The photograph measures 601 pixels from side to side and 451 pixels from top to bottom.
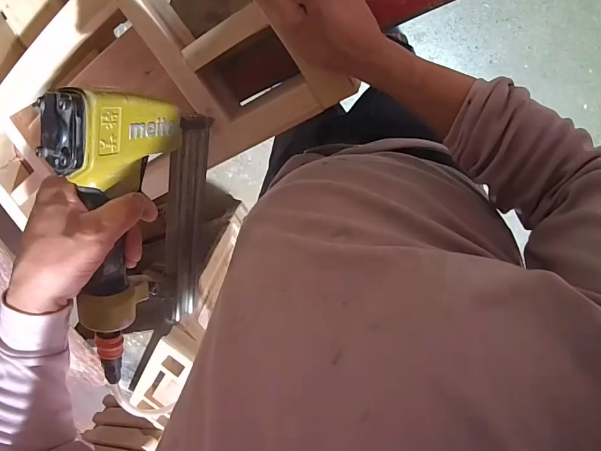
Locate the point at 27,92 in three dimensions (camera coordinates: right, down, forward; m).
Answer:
(-0.326, -0.161, 0.381)

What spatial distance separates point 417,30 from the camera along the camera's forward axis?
103.8 centimetres

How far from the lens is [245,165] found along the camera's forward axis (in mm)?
1370

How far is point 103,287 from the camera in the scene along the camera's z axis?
0.29 meters

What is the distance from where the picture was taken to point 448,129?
29.4 centimetres

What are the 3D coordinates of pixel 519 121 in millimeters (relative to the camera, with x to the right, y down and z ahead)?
(167, -71, 257)

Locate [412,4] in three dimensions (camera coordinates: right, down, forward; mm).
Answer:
(118, -205, 331)

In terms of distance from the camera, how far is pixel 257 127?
37.5 cm

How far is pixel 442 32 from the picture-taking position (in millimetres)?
1023

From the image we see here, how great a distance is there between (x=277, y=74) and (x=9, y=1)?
18.28 inches

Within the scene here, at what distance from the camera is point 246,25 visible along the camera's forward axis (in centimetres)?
31.2

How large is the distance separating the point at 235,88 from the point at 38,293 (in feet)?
0.94

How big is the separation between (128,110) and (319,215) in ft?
0.52

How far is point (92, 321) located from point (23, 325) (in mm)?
69

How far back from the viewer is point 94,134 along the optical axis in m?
0.23

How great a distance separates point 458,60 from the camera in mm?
1055
